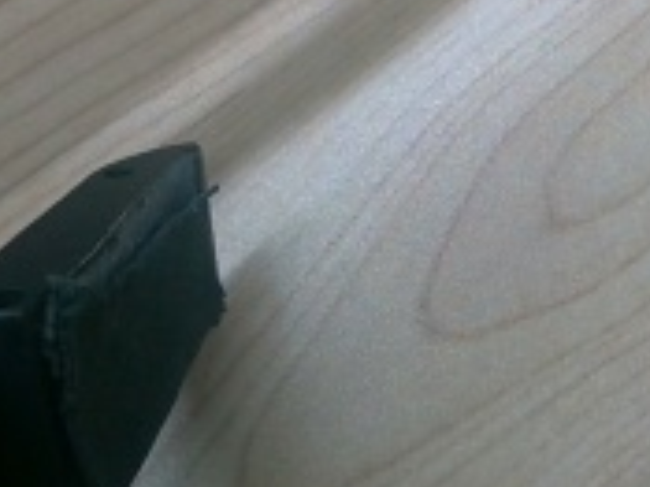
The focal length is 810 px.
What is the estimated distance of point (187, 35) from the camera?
0.407 feet

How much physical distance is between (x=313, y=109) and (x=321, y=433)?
0.045 metres

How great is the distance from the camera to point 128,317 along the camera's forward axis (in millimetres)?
76

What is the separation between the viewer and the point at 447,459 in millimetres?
95

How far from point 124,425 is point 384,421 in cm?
3.4

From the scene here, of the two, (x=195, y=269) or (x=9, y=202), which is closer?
(x=195, y=269)

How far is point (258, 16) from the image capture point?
124 millimetres

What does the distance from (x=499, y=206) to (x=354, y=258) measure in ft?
0.067

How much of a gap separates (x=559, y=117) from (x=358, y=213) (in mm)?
31

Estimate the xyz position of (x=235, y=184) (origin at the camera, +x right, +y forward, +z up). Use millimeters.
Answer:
(-12, 113, 8)

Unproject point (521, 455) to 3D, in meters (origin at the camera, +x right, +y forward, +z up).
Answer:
(0.023, 0.094, -0.025)

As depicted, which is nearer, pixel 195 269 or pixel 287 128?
pixel 195 269

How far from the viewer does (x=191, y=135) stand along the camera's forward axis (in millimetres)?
117

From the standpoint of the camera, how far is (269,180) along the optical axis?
4.44 inches

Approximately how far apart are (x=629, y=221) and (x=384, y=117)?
3.7cm

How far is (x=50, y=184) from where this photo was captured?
0.118 meters

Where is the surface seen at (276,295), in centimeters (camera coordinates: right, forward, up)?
(-0.6, 10.6, -0.7)

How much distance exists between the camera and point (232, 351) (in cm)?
10.4

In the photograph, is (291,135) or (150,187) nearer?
(150,187)

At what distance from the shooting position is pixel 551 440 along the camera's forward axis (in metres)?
0.094

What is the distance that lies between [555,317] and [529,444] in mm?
16
